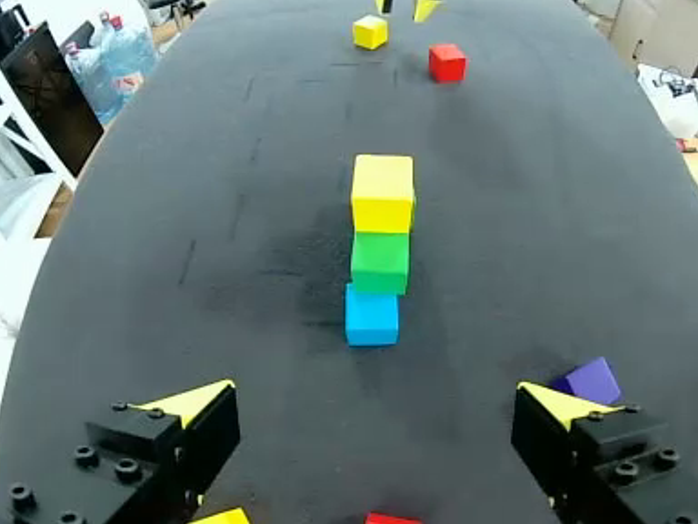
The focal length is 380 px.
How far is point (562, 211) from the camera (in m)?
0.29
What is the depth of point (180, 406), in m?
0.09
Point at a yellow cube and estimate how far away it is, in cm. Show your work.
Position in the image: (382, 177)
Edges: (382, 155), (382, 231)
Size in the image = 231 − 155 = 76 px
Actual size ≈ 4.1 cm
Depth = focal length × actual size ÷ size in the image = 380 × 4.1 ÷ 76 = 20.5 cm
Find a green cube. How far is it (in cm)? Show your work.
Position in the image: (378, 253)
Edges: (379, 233), (379, 293)
Size in the image = 293 − 233 = 60 px
Actual size ≈ 3.4 cm
Depth = focal length × actual size ÷ size in the image = 380 × 3.4 ÷ 60 = 21.5 cm
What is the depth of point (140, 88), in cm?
41.7
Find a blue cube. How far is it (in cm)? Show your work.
Position in the image: (369, 313)
Edges: (346, 314), (397, 314)
Size in the image = 397 − 346 = 51 px
Actual size ≈ 2.9 cm
Depth = focal length × actual size ÷ size in the image = 380 × 2.9 ÷ 51 = 21.6 cm
